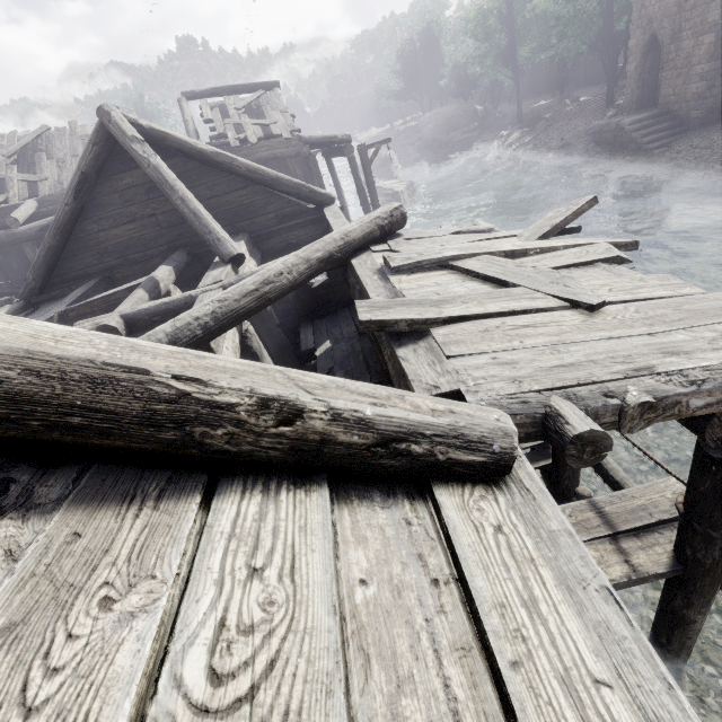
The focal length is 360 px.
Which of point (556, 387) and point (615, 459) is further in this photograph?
point (615, 459)

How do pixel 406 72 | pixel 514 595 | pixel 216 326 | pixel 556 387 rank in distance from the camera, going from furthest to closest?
pixel 406 72, pixel 216 326, pixel 556 387, pixel 514 595

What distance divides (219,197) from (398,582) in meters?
10.1

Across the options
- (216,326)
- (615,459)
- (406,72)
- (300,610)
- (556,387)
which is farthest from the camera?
(406,72)

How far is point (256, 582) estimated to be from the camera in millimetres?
1079

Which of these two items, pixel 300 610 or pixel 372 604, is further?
pixel 372 604

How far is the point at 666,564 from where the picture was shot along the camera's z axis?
3902mm

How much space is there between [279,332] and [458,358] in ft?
24.0

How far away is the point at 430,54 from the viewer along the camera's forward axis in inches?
1917

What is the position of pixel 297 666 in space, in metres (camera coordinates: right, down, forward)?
(-0.16, 0.77, 0.91)

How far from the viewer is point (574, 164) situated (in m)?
23.8

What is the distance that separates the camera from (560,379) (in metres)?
2.40

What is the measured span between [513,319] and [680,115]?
2857 centimetres

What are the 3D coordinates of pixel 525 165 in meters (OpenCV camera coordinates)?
(12.72, -15.16, 27.97)

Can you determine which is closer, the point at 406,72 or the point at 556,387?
the point at 556,387

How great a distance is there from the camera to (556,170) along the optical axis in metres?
24.7

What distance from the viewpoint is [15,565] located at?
1.02 meters

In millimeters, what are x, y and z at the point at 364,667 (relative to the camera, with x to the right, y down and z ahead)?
(11, 874, 1030)

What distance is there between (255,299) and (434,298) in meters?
2.23

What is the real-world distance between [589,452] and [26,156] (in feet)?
78.3

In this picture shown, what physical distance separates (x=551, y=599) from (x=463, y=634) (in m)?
0.39

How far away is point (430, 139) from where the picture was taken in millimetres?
43656

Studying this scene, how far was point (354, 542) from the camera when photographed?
1.37 meters
